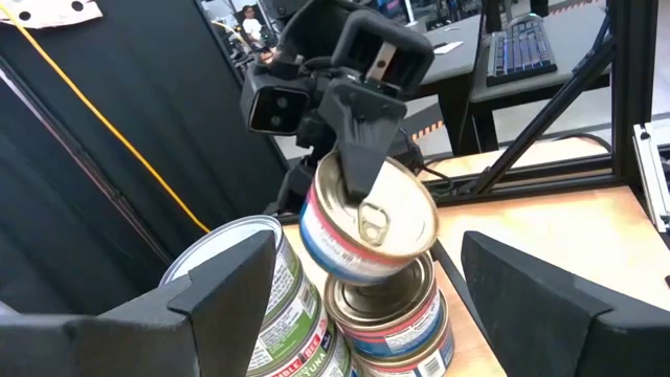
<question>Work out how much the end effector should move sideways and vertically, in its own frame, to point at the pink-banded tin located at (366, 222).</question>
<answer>Shift 0.7 centimeters to the right and 3.3 centimeters down.</answer>
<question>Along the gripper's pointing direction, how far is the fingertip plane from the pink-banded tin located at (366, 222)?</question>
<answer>Something like 9.1 centimeters.</answer>
